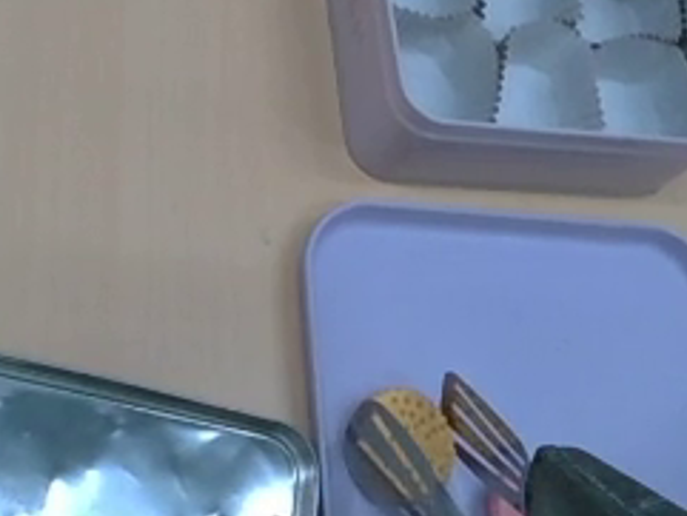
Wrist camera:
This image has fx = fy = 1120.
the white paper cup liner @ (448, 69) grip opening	4.5 cm
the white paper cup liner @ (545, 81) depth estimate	52.7 cm
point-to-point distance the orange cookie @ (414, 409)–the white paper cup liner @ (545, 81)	17.5 cm
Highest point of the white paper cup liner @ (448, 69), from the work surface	3.7 cm
